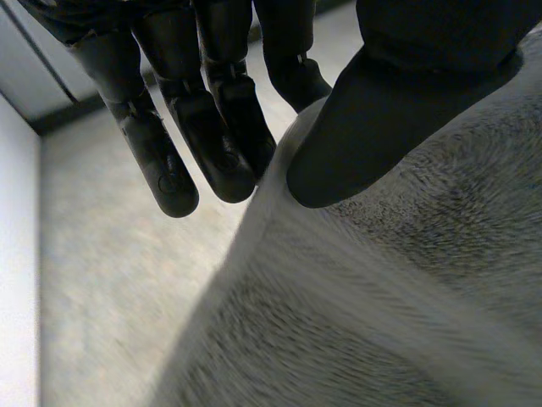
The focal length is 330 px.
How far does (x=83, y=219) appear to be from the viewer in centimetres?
87.9

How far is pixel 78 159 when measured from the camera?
107.3 centimetres

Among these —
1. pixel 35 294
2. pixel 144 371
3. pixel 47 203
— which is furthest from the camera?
pixel 47 203

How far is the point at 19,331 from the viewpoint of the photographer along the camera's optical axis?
64.7cm

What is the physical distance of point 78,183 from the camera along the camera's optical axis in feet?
3.251

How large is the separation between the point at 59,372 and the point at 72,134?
0.880 m

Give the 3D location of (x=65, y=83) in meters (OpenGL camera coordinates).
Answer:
(-0.746, 0.444, -1.191)

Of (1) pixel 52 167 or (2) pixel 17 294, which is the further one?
(1) pixel 52 167

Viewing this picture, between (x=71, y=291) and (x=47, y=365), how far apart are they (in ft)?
0.515

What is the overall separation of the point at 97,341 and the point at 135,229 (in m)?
0.273

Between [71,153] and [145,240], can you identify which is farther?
[71,153]

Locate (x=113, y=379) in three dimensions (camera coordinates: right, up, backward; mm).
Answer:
(-273, -300, -571)

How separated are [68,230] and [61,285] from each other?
178 mm

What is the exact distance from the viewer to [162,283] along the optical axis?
689 millimetres

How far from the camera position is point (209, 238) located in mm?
742

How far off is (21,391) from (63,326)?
0.123m

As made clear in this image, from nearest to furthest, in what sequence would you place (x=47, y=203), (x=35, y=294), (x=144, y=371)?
(x=144, y=371)
(x=35, y=294)
(x=47, y=203)

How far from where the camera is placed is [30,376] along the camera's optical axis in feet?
1.968

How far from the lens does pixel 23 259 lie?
0.771 m

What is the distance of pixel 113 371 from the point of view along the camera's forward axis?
580 millimetres

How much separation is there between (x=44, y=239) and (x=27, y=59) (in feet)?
2.124

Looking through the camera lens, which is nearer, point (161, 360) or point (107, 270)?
point (161, 360)

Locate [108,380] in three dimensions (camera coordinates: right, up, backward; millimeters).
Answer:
(-283, -302, -572)
